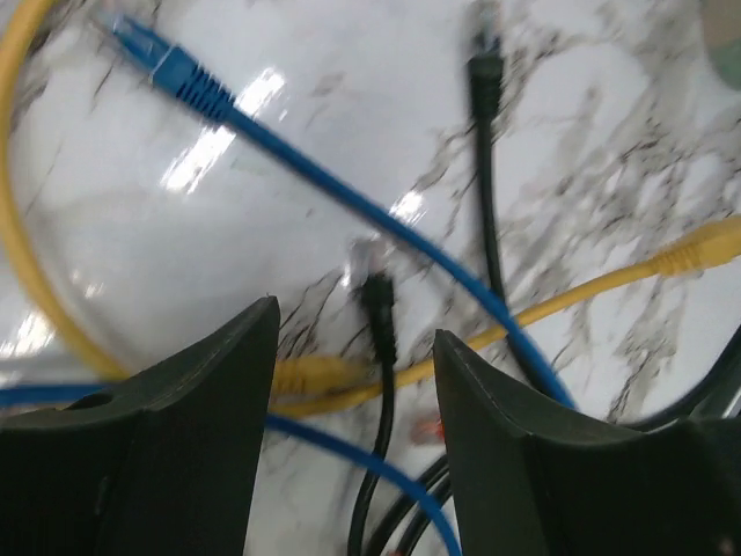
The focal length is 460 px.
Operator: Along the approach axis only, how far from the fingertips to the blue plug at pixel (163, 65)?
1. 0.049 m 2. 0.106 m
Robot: 1.
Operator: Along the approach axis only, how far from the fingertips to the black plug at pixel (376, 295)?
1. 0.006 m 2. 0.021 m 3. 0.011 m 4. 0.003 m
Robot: 2.
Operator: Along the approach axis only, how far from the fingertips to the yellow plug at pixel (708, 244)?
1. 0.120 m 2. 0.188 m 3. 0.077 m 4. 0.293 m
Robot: 3.
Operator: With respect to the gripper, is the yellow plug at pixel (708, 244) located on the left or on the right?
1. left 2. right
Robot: 2.
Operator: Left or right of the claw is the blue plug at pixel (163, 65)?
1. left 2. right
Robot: 1.
